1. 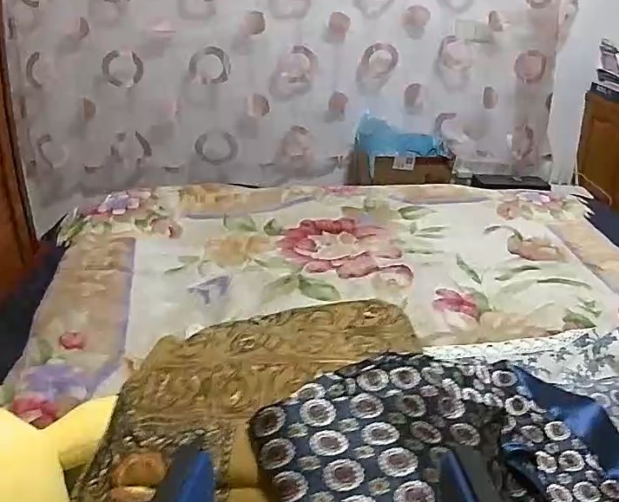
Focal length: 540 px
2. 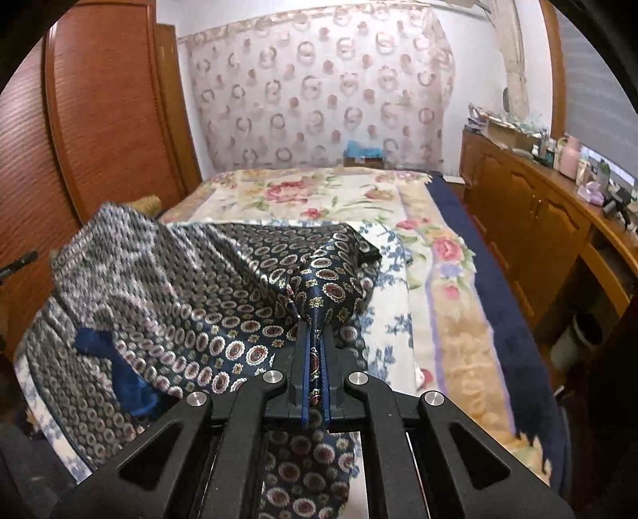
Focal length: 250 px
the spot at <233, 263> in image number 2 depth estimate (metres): 0.21
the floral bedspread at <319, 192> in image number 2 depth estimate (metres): 1.18
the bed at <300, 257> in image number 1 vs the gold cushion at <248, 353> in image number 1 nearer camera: gold cushion
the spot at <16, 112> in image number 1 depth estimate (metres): 1.79
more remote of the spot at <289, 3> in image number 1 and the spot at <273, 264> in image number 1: spot at <289, 3> in image number 1
